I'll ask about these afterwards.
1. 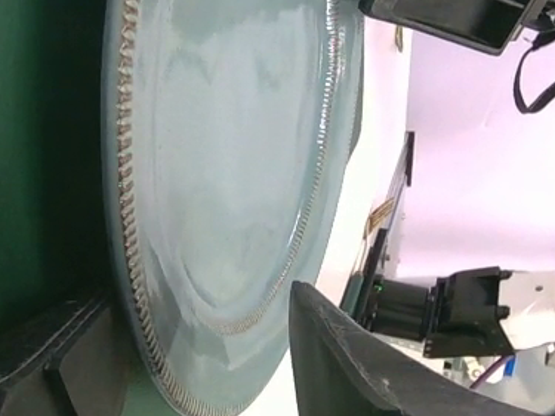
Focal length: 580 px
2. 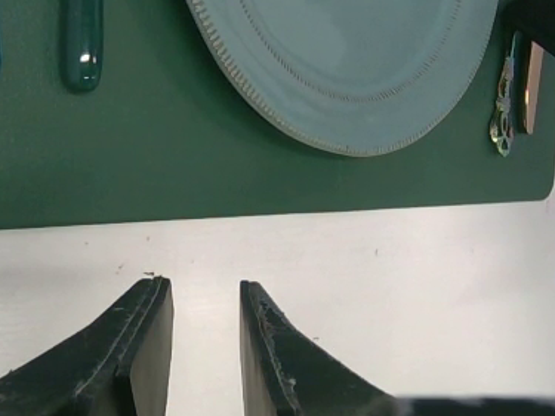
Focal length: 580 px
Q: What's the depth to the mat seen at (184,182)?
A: ~25.9 cm.
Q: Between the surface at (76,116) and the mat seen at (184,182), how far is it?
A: ~5.7 cm.
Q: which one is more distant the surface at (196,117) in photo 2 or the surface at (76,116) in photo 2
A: The surface at (196,117) in photo 2.
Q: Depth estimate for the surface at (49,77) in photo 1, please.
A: ~11.5 cm.
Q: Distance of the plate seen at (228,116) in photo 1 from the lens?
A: ~19.4 cm.
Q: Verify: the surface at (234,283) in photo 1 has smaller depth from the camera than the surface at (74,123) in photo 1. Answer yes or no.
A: No.
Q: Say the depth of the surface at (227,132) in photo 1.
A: ~19.4 cm.
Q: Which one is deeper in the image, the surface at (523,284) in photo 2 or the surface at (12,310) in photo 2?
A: The surface at (523,284) in photo 2.
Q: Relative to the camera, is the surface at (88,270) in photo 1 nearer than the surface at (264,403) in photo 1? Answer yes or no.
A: Yes.
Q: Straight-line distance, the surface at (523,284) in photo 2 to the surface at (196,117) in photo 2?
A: ~30.5 cm.
